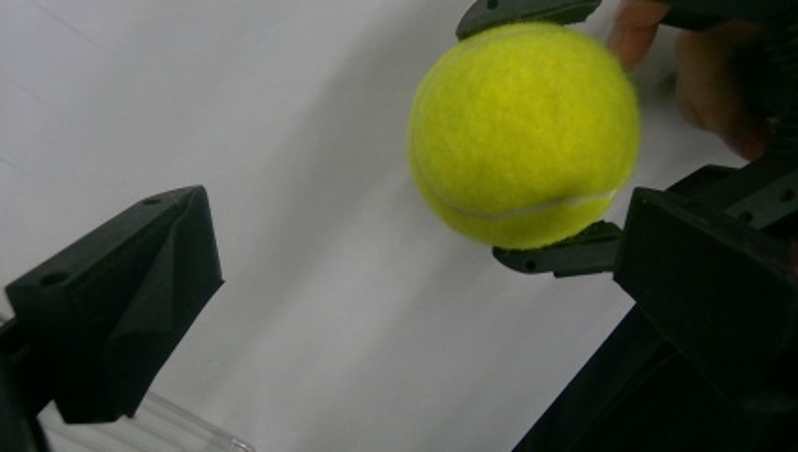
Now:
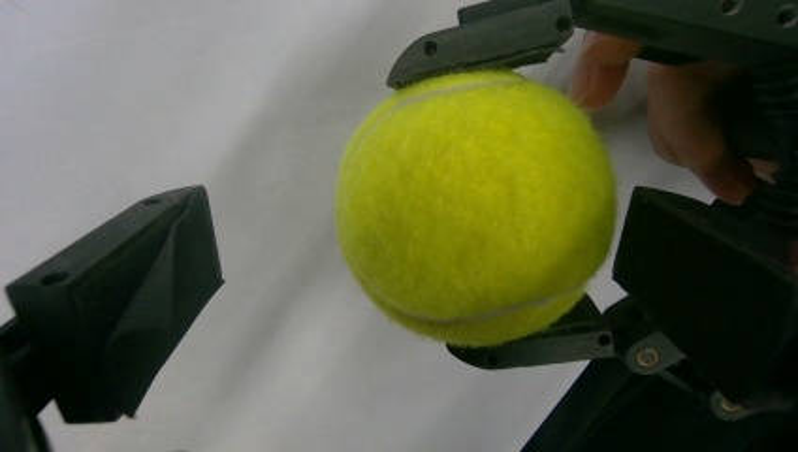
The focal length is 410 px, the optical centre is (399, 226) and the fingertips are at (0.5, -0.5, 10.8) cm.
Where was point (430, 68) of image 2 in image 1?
[491, 20]
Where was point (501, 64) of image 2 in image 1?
[549, 17]
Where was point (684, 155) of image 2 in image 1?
[707, 116]
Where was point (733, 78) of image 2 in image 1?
[754, 39]
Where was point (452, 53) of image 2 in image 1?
[510, 7]
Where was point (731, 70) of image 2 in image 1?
[753, 31]
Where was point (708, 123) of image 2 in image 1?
[729, 84]
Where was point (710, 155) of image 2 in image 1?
[730, 114]
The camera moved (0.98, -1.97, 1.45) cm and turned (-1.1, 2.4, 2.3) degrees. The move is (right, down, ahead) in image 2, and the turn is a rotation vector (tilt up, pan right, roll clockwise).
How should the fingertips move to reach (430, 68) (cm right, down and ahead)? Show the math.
In image 1: (491, 20)
Lens distortion: small
Without the rotation = (491, 20) rotated by (1.1, -2.4, -2.3) degrees = (465, 9)
Parallax in y = 9 - 68 = -59 px
Pixels from centre = 9 - 226 = -217 px
Depth = (focal length * move down - pixels from centre * move ahead) / parallax = (410 * (-1.97) - (-217) * 1.45) / (-59) = (-807.7 - (-314.65)) / (-59) = -493.05 / (-59) = 8.4 cm
Right of the camera = (x - centre x) * depth / focal length = (430 - 399) * 8.4 / 410 = 0.6 cm
Down from the camera = (y - centre y) * depth / focal length = (68 - 226) * 8.4 / 410 = -3.2 cm
Offset = (right, down, depth) - fingertips = (0.6, -3.2, 8.4) - (0.5, -0.5, 10.8) = (0.1, -2.7, -2.4) cm
Between the fingers? no
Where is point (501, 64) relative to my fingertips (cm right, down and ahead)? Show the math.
In image 1: (549, 17)
Lens distortion: small
Without the rotation = (549, 17) rotated by (1.1, -2.4, -2.3) degrees = (523, 4)
Parallax in y = 4 - 64 = -60 px
Pixels from centre = 4 - 226 = -222 px
Depth = (focal length * move down - pixels from centre * move ahead) / parallax = (410 * (-1.97) - (-222) * 1.45) / (-60) = (-807.7 - (-321.9)) / (-60) = -485.8 / (-60) = 8.1 cm
Right of the camera = (x - centre x) * depth / focal length = (501 - 399) * 8.1 / 410 = 2.0 cm
Down from the camera = (y - centre y) * depth / focal length = (64 - 226) * 8.1 / 410 = -3.2 cm
Offset = (right, down, depth) - fingertips = (2.0, -3.2, 8.1) - (0.5, -0.5, 10.8) = (1.5, -2.7, -2.7) cm
Between the fingers? no
